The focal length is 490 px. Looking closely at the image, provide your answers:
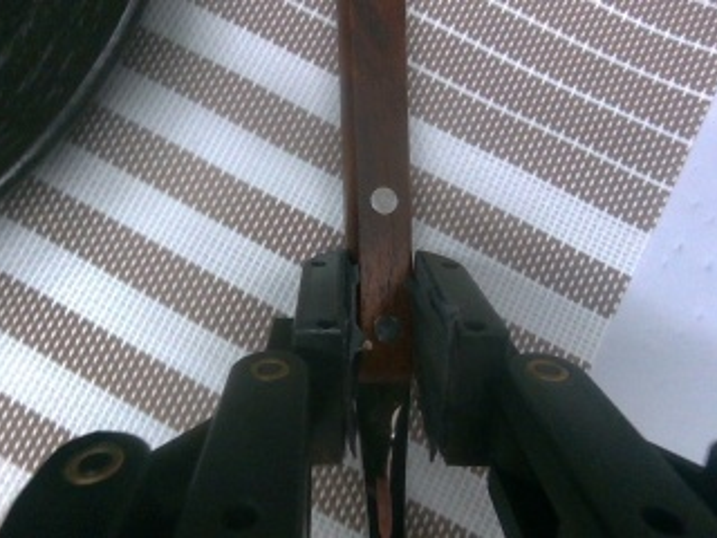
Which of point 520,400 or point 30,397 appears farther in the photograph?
point 30,397

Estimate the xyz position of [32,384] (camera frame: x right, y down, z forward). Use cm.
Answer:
(-7.3, 2.6, 10.3)

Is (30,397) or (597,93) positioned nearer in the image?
(30,397)

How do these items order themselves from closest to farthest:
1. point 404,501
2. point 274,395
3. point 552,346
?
point 274,395, point 404,501, point 552,346

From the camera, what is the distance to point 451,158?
11.8cm

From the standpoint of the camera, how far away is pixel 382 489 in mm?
91

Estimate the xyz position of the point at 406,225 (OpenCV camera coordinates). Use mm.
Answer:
(9, -8, 93)

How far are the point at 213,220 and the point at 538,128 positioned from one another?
0.081 m

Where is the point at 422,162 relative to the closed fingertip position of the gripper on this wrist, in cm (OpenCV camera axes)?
(1.3, -3.4, 0.4)

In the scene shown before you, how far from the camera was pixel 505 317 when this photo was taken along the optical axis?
0.114 metres

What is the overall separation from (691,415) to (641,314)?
0.082 ft

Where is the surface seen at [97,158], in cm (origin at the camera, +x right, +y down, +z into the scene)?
(-6.2, -2.6, 11.1)

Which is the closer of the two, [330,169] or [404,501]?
[404,501]

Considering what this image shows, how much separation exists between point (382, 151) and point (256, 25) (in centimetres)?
5.4

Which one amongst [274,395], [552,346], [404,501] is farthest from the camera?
[552,346]

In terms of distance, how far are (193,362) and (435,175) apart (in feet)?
0.232

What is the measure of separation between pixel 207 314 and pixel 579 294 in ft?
0.282

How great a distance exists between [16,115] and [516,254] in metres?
0.110

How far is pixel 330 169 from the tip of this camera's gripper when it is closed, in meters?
0.033

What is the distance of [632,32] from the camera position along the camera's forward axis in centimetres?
12.6

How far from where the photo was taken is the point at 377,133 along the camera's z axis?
0.094 meters

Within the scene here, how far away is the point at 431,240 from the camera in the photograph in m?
0.115

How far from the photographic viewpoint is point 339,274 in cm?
8.6

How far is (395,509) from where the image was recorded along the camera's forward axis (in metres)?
0.091

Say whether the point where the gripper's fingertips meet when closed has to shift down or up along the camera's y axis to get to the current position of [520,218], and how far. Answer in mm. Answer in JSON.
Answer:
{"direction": "up", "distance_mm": 20}

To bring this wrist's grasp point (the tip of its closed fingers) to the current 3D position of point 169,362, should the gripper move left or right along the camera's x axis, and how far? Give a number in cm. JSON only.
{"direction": "left", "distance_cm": 4.5}

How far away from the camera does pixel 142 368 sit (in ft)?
0.347
